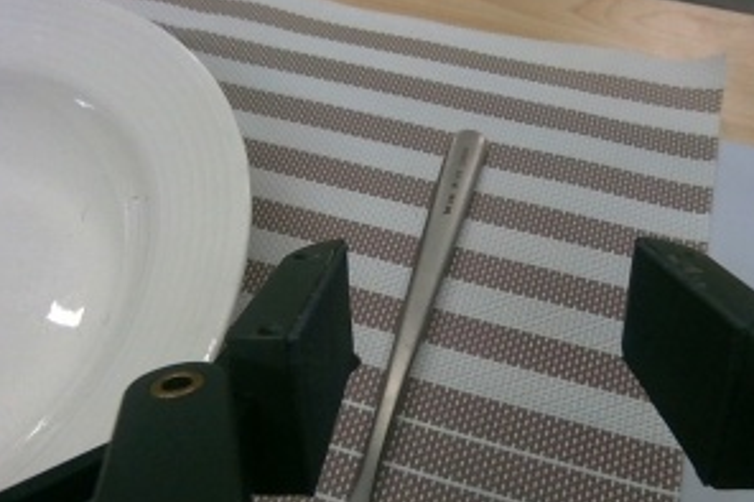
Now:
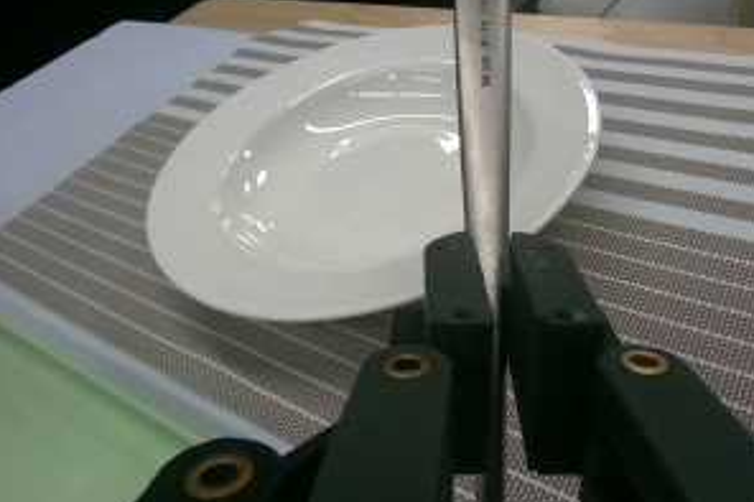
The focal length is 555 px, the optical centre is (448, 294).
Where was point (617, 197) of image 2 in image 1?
hidden
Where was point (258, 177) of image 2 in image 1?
out of view
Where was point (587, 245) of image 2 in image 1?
hidden
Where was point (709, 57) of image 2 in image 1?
[452, 35]
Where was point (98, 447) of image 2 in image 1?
out of view
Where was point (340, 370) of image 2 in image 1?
out of view
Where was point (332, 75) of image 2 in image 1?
out of view
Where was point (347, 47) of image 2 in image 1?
out of view
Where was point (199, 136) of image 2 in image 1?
out of view
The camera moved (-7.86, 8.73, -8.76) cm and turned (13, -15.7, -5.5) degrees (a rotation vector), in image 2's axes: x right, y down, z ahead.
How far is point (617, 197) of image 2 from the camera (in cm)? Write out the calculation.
In image 1: hidden, so can't triangulate
Estimated depth ≈ 25.3 cm
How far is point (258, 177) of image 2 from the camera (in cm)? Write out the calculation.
In image 1: out of view, so can't triangulate
Estimated depth ≈ 28.8 cm
